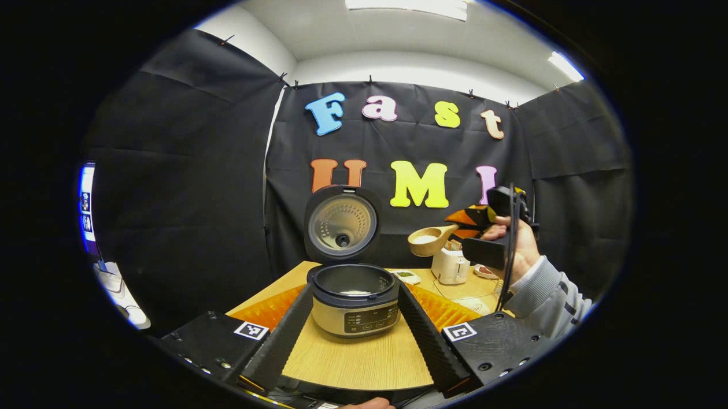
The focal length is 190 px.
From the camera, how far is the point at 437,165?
99.2cm

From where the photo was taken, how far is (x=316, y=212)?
0.461m

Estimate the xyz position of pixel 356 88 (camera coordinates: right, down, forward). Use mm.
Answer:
(-50, -900, 1024)

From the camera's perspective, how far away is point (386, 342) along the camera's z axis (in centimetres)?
29.9

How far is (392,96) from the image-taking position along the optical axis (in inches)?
40.20

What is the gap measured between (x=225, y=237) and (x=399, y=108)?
1.288 m

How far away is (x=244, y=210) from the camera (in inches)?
32.21

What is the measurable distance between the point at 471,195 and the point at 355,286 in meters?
0.854

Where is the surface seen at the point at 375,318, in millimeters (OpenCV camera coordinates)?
(23, 258, 304)

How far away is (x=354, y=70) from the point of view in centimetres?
104.5

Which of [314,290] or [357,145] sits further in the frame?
[357,145]

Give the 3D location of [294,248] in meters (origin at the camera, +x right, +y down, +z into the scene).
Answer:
(-0.397, 0.281, 0.970)

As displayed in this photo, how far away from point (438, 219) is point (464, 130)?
68.6 cm

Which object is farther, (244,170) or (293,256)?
(293,256)

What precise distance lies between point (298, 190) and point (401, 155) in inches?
24.72

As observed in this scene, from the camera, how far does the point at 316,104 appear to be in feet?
3.370

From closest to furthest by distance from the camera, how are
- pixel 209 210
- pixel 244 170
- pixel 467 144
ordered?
pixel 209 210
pixel 244 170
pixel 467 144

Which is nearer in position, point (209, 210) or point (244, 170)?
point (209, 210)

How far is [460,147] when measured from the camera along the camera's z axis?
0.982 m

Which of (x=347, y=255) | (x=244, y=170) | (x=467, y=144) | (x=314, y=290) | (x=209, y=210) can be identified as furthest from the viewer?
(x=467, y=144)

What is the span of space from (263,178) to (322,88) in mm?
806

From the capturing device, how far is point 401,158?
3.321 feet

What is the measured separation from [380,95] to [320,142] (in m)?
0.551
